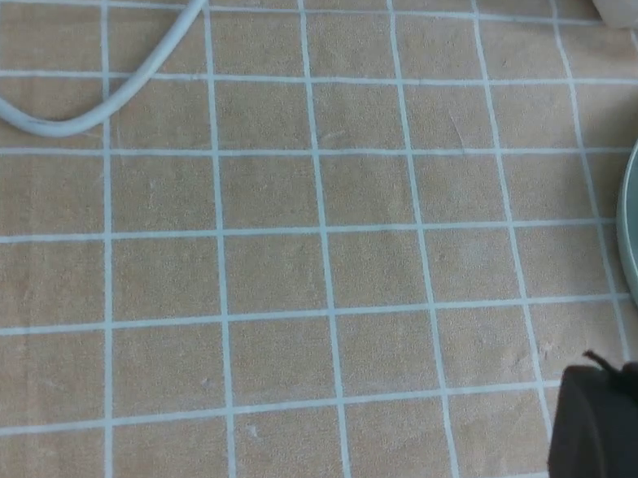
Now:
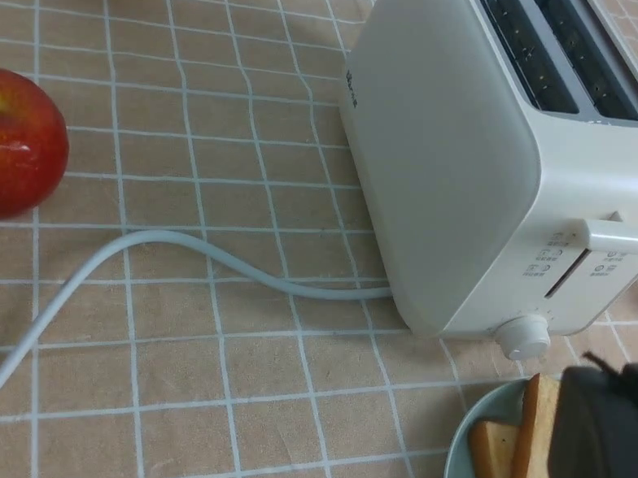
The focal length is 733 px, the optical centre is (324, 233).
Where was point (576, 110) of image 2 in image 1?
out of view
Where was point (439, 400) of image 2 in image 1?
[624, 99]
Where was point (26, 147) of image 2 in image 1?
out of view
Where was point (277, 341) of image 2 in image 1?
[451, 23]
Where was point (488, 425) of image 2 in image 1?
out of view
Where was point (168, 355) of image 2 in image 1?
[338, 29]
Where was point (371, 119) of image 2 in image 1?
out of view
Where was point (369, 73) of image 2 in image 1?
out of view
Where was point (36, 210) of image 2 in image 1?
out of view
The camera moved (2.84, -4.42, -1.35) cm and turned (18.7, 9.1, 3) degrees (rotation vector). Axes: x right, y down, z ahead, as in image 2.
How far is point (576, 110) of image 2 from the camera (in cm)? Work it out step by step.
Match in image 1: out of view, so can't triangulate
Depth ≈ 37.8 cm
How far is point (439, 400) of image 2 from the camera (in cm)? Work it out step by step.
Match in image 1: (624, 99)
Lens distortion: small
With the camera's turn undone = (624, 99) rotated by (-18.7, -9.1, -3) degrees = (492, 330)
Shift in y = 330 − 400 = -70 px
Pixels from centre = 330 − 233 = 97 px
Depth = (focal length × move down − pixels from centre × move ahead) / shift = (733 × (-4.42) − 97 × (-1.35)) / (-70) = (-3239.86 − (-130.95)) / (-70) = -3108.91 / (-70) = 44.4 cm
